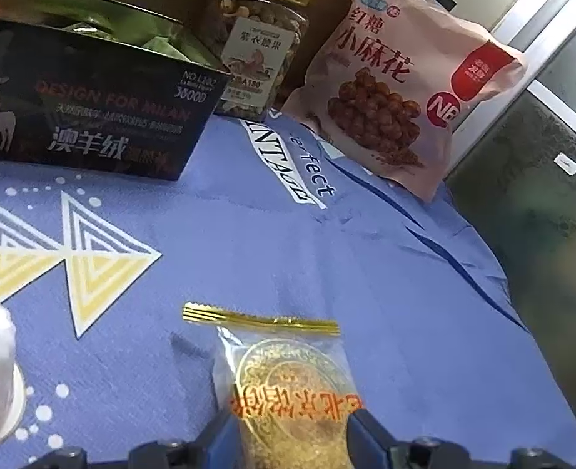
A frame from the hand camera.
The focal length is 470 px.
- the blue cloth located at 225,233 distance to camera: 29 centimeters
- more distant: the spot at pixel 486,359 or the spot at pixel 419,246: the spot at pixel 419,246
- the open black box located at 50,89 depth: 22 centimeters
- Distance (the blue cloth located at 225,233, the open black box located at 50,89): 14 centimeters
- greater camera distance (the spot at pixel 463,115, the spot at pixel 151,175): the spot at pixel 463,115
